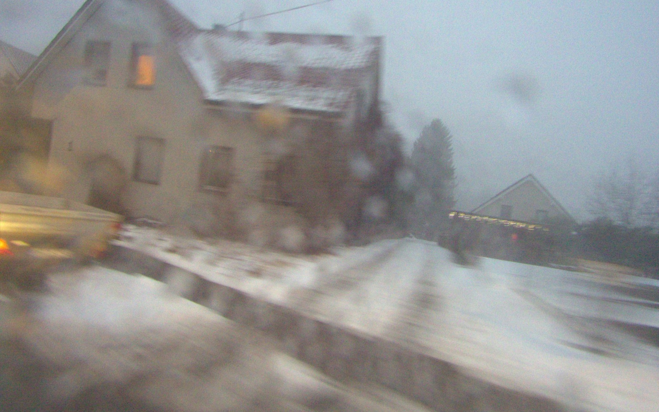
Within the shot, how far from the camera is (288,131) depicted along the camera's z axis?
18.4ft

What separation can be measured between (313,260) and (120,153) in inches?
329

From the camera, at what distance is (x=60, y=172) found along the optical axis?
12.3 metres

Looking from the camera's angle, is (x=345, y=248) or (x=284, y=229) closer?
(x=284, y=229)

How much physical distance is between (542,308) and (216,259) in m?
6.04

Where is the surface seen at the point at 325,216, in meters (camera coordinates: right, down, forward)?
(-0.16, 0.05, 9.74)

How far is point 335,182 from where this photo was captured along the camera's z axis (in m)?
9.45

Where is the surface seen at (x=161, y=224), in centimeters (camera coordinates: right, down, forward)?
(-516, 28, 1031)

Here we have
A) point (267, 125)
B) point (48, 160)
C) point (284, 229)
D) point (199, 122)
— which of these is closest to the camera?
point (267, 125)

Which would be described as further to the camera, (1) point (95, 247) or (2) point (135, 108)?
(2) point (135, 108)

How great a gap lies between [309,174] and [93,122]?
8.19 m

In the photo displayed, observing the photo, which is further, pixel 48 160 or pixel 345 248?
pixel 48 160

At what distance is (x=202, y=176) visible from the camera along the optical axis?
10948mm

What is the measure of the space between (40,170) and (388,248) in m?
14.4

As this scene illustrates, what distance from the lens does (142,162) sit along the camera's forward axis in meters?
11.7

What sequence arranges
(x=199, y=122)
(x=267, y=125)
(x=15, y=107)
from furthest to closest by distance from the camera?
(x=15, y=107) → (x=199, y=122) → (x=267, y=125)

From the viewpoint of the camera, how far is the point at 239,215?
10520 millimetres

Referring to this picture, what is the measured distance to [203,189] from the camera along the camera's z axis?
1106 centimetres

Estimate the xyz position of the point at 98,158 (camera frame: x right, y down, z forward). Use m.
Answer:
(-7.66, -1.81, 11.17)

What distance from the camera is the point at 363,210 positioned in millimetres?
14991

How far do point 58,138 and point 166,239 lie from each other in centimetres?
752

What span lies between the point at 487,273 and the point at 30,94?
57.2ft

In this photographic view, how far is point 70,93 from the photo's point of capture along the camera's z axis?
12.1 m
